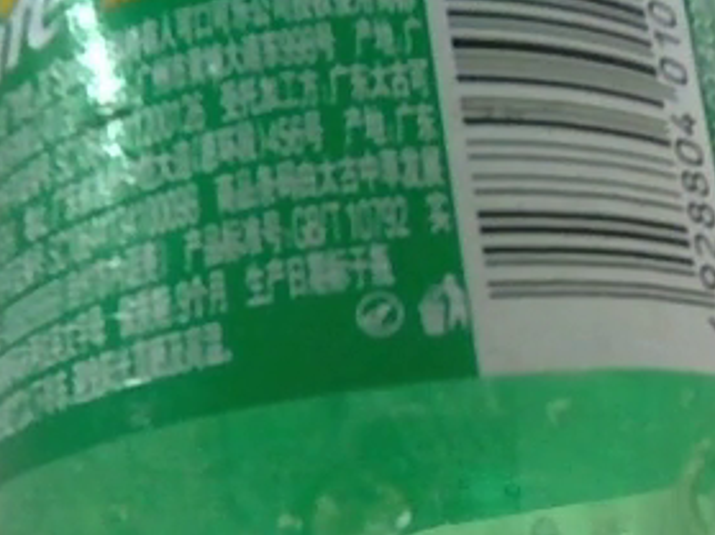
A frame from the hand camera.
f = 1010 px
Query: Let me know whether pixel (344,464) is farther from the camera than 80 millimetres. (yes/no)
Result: No.
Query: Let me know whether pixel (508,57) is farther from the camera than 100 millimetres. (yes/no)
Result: No.
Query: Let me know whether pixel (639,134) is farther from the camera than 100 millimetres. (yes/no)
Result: No.
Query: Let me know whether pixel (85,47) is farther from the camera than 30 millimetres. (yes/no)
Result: Yes.
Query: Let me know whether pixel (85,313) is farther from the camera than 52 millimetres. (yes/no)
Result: Yes.
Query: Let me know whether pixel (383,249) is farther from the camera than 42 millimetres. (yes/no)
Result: Yes.
